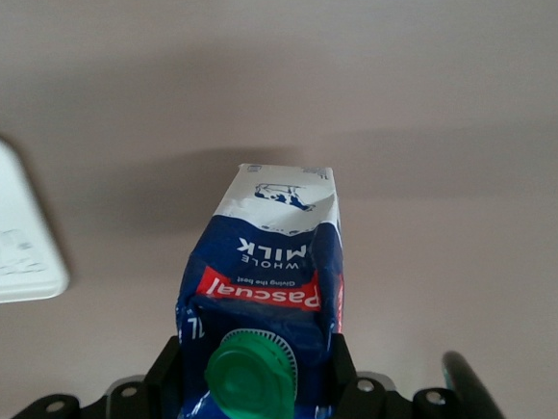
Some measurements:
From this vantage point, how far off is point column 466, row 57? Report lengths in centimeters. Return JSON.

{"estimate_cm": 37.3}

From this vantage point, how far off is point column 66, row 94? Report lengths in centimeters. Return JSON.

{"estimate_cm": 38.8}

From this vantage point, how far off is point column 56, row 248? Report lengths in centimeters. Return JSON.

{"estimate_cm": 46.9}

